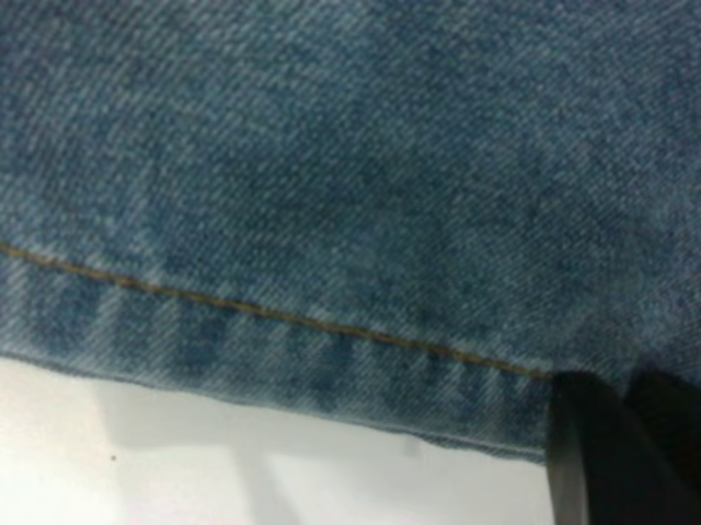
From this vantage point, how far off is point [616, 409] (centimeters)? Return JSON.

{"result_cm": 10.7}

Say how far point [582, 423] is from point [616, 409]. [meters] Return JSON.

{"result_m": 0.006}

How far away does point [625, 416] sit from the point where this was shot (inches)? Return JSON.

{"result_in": 4.1}

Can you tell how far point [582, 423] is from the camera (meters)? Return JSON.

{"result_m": 0.106}

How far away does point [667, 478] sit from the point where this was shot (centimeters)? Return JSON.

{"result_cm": 9.0}

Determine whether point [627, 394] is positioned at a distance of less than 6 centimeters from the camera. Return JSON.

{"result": false}

